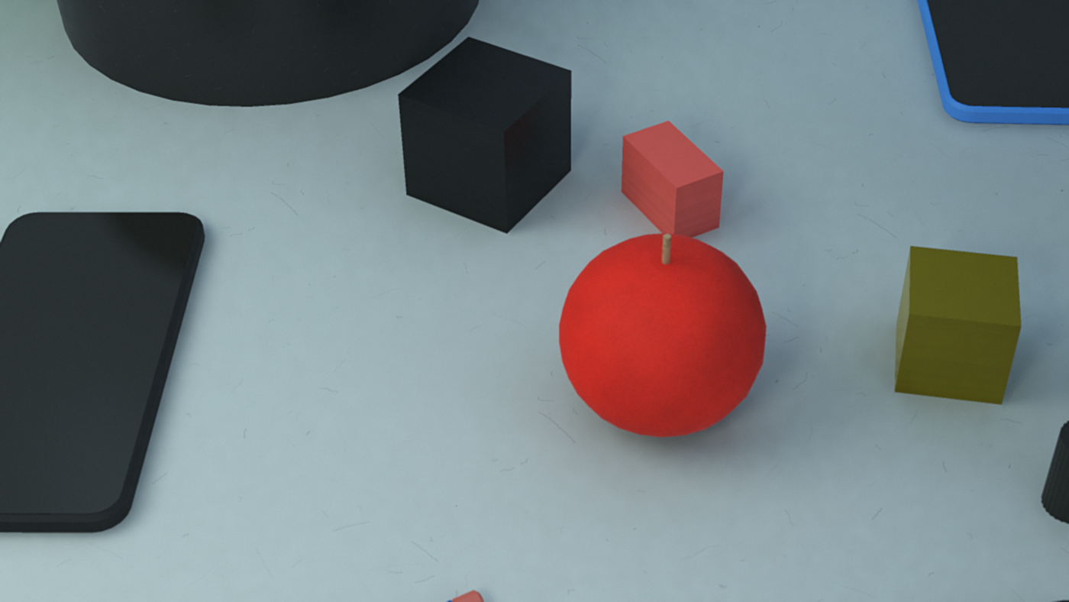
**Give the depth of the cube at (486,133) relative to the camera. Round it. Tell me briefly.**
Roughly 23in.

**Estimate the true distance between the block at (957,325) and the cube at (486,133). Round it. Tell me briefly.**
About 7in apart.

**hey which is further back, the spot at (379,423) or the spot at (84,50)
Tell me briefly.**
That's the spot at (84,50).

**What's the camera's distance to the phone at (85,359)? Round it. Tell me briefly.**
22in, roughly.

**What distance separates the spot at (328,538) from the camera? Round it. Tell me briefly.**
I'd say 20in.

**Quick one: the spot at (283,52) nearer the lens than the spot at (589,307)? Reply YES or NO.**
NO

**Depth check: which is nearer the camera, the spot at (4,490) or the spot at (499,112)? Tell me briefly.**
Looks like the spot at (4,490).

